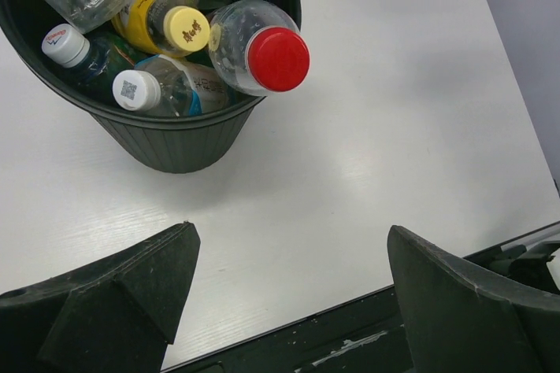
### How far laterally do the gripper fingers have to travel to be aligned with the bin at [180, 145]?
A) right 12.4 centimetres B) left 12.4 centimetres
B

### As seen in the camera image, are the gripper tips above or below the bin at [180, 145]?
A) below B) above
A

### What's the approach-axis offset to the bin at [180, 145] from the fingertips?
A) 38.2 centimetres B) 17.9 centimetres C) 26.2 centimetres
B

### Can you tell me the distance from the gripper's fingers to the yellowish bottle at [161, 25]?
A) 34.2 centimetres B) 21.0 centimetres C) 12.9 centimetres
B

